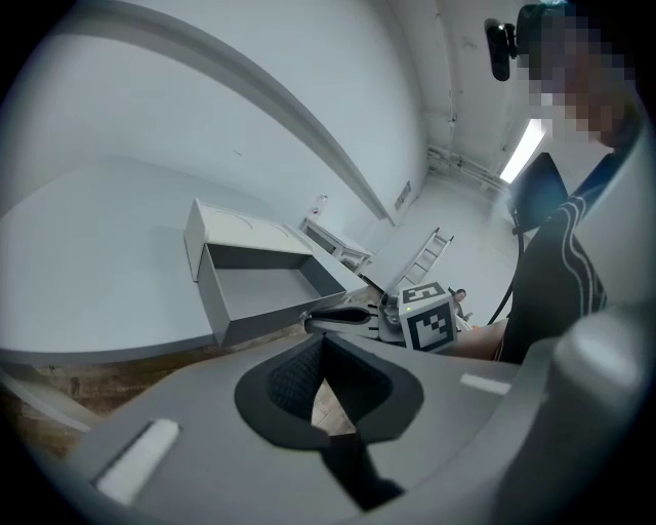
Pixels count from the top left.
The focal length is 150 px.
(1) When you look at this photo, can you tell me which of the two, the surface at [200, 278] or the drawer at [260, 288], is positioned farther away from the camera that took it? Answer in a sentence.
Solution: Checking the surface at [200, 278] against the drawer at [260, 288], the farther from the camera turns out to be the drawer at [260, 288].
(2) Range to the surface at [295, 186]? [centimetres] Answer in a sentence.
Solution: From the viewpoint of this photo, the surface at [295, 186] is 127.9 cm away.
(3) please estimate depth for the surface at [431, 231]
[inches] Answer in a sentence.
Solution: In camera coordinates, the surface at [431, 231] has a depth of 116.0 in.
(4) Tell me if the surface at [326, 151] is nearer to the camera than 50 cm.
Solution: no
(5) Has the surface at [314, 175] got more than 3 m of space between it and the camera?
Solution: no
